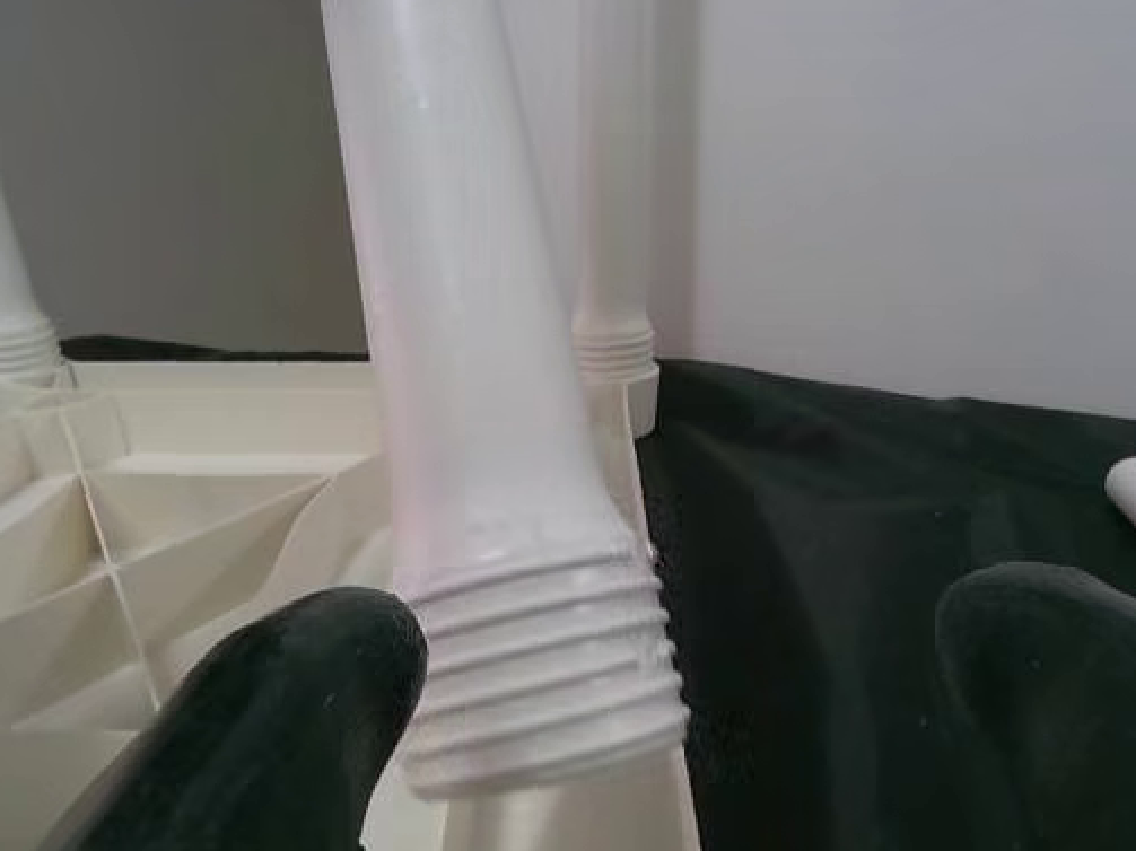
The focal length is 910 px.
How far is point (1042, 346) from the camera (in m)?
0.44
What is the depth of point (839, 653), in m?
0.32
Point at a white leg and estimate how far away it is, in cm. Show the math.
Position in the image: (613, 321)
Endpoints: (581, 212), (649, 211)
Apparent size = sqrt((649 - 581)^2 + (212 - 211)^2) = 68 px
Real size ≈ 3.6 cm
Distance from the camera = focal length * real size / apparent size = 910 * 3.6 / 68 = 48.2 cm
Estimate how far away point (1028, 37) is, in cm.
40.8
